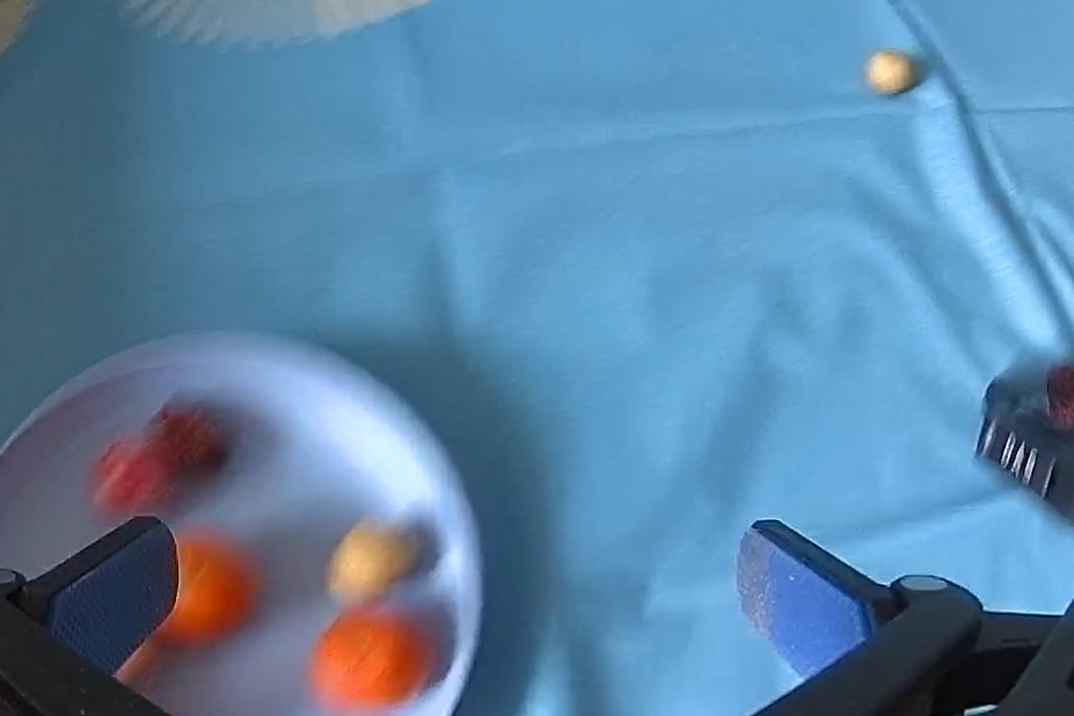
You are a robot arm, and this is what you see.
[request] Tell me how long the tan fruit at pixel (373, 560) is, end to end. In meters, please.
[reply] approximately 0.034m
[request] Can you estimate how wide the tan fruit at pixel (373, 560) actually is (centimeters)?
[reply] approximately 2.4cm
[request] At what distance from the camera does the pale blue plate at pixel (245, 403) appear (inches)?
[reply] approximately 12.6in
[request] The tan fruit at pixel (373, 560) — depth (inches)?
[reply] approximately 11.0in
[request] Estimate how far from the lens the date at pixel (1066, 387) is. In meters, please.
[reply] approximately 0.304m
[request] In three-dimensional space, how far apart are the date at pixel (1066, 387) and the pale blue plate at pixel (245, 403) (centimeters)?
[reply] approximately 34.1cm
